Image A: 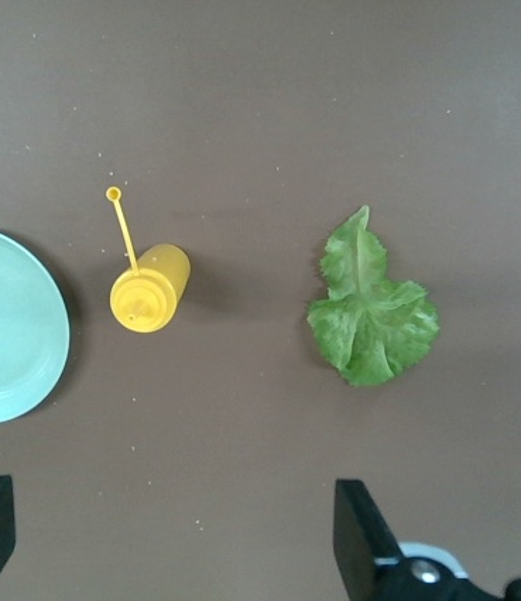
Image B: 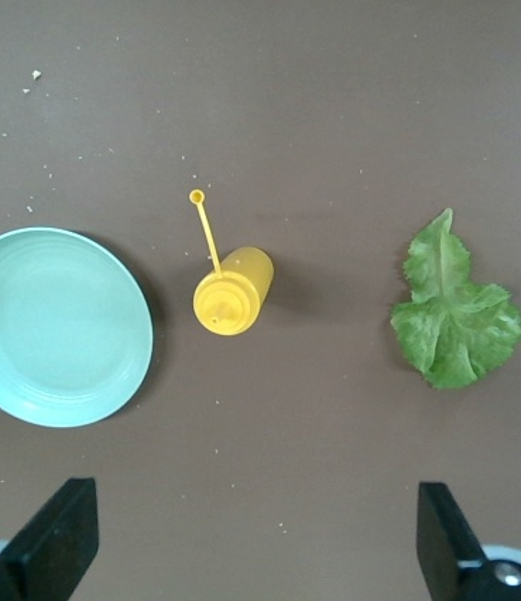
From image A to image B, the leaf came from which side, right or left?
Left
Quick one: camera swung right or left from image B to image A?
Right
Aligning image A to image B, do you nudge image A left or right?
Right
